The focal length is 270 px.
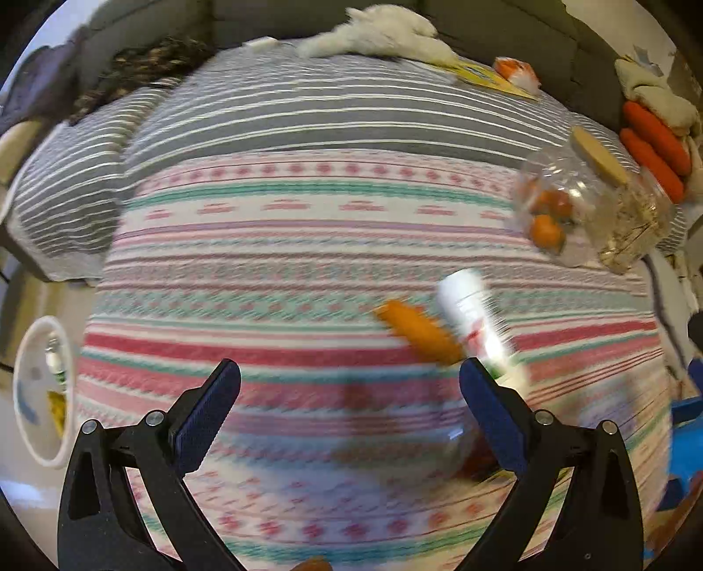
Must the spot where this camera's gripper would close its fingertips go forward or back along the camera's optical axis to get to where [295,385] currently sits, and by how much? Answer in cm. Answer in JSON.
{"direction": "forward", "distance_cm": 3.8}

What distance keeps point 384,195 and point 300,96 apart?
16.7cm

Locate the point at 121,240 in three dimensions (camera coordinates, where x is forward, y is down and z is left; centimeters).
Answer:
(21.0, -5.1, 24.8)

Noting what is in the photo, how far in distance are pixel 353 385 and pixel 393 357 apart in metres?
0.04

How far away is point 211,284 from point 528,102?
22.44 inches

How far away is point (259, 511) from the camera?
0.405 ft

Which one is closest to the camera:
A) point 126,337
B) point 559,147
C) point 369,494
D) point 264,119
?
point 369,494

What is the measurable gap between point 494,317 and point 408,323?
6.1 cm

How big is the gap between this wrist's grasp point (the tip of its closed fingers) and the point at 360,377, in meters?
0.05

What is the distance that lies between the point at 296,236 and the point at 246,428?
15.5 centimetres

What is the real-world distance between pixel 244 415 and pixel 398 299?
13.6 cm

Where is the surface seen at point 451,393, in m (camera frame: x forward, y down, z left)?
(0.173, 0.076, -0.071)

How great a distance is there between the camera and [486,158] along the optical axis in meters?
0.29

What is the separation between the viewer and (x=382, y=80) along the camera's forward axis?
10.91 inches

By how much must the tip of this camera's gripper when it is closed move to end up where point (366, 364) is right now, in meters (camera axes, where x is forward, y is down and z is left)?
(0.049, 0.018, -0.010)

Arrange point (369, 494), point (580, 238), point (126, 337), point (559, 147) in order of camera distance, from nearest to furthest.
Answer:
point (369, 494), point (126, 337), point (559, 147), point (580, 238)

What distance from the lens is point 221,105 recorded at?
0.837 feet

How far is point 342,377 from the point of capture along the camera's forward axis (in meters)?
0.17

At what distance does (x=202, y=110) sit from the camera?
0.25 m

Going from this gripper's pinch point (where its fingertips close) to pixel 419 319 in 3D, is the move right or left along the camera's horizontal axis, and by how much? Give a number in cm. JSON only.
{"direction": "right", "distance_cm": 4.6}

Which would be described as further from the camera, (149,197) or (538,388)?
(149,197)

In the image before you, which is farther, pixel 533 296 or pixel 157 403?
pixel 533 296

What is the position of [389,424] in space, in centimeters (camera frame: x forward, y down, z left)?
(16.1, 9.0, -2.5)

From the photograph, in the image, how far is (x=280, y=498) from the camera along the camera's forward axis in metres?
0.13

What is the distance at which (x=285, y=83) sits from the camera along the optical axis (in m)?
0.27

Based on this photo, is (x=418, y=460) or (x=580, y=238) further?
(x=580, y=238)

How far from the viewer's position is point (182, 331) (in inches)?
6.95
